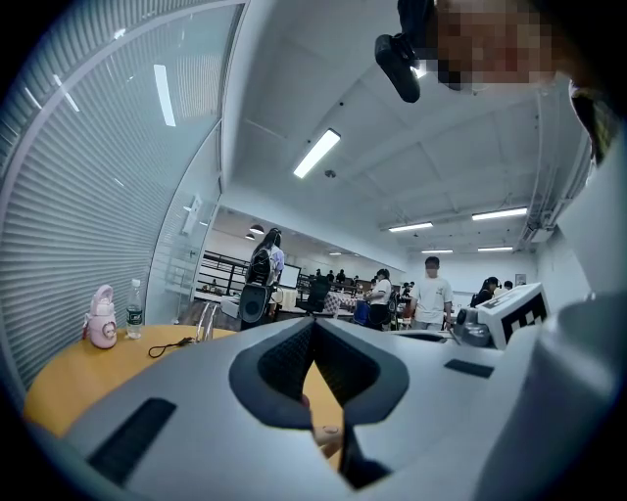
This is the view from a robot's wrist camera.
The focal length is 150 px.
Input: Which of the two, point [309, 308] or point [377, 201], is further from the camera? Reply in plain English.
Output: Measured from the camera, the farther of point [309, 308] and point [377, 201] is point [377, 201].
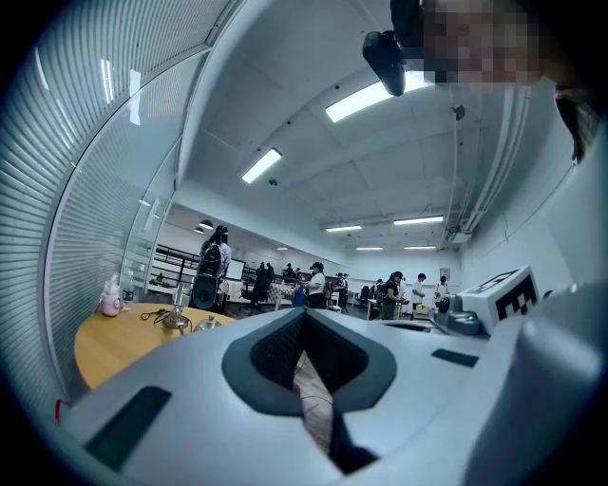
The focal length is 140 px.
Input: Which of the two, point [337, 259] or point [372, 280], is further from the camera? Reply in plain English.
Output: Measured from the camera, the farther of point [337, 259] and point [372, 280] is point [337, 259].
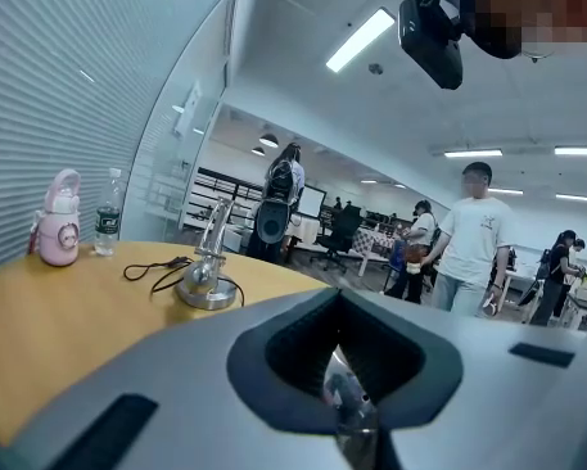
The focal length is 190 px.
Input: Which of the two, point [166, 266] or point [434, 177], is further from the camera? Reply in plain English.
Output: Measured from the camera, the farther of point [166, 266] and point [434, 177] is point [434, 177].
